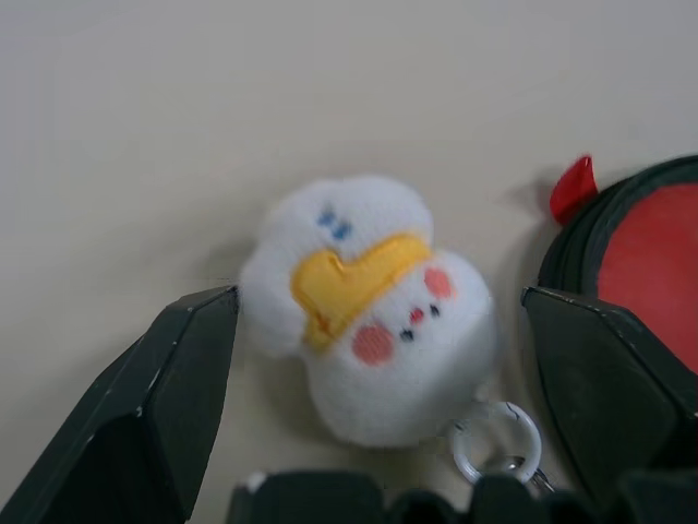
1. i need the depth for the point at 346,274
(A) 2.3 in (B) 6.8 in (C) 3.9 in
(C)
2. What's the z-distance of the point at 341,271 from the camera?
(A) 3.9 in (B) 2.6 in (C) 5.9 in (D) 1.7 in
(A)
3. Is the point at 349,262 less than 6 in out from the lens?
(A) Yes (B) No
(A)
